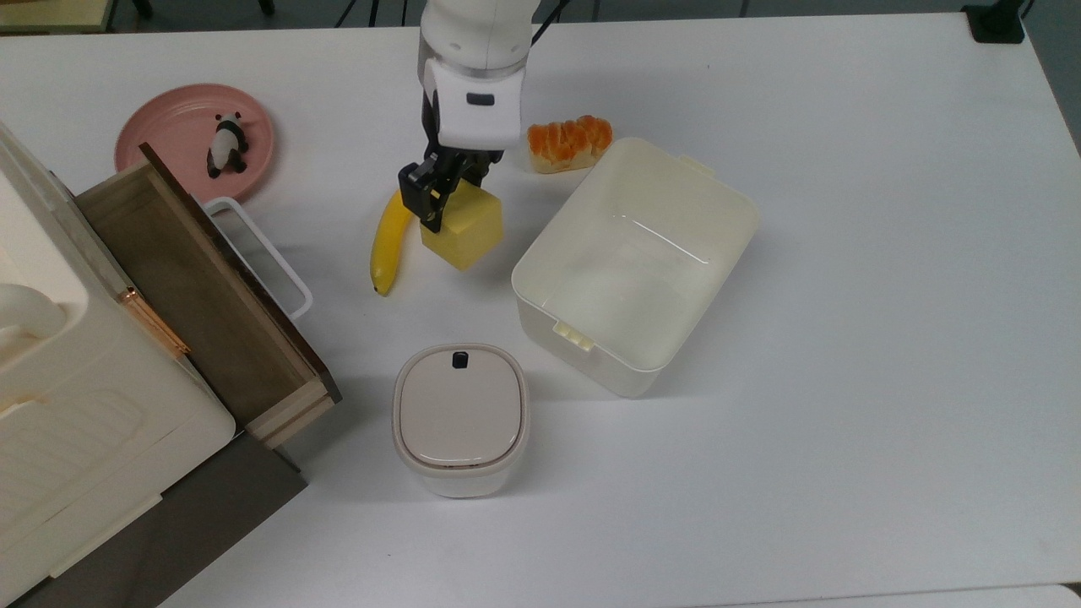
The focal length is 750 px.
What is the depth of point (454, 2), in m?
0.53
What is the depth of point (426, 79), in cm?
59.4
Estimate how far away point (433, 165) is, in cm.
67.4
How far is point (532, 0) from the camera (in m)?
0.54
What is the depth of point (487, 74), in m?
0.58
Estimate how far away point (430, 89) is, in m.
0.59
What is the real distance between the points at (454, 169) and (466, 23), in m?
0.17
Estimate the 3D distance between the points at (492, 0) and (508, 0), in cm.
1.2
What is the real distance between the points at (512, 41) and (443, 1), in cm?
5.9
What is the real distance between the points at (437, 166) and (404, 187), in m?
0.04
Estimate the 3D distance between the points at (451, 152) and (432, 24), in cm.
13.0
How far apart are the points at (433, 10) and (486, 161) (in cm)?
19.4
